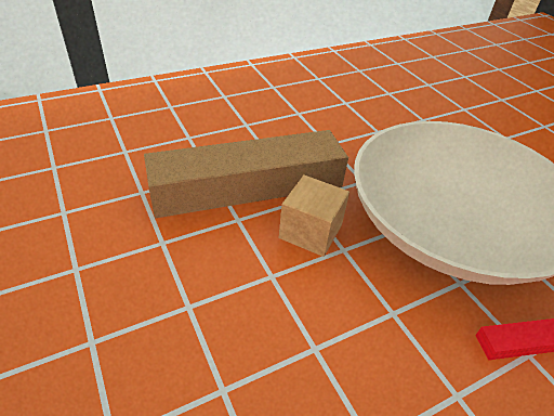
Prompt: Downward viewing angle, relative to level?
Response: approximately 44 degrees

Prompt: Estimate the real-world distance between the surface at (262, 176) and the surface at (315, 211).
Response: approximately 0.052 m

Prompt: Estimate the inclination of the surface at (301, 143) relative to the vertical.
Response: approximately 90 degrees

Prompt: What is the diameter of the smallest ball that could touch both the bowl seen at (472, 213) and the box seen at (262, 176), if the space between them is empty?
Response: approximately 0.008 m

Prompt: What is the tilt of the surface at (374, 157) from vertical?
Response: approximately 32 degrees

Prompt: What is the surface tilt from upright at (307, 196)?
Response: approximately 90 degrees

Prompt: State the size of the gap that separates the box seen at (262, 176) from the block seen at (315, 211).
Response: approximately 0.014 m

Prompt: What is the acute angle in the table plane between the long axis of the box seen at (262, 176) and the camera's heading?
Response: approximately 69 degrees

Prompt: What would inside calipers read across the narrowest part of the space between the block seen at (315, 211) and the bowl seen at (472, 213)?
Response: approximately 0.005 m

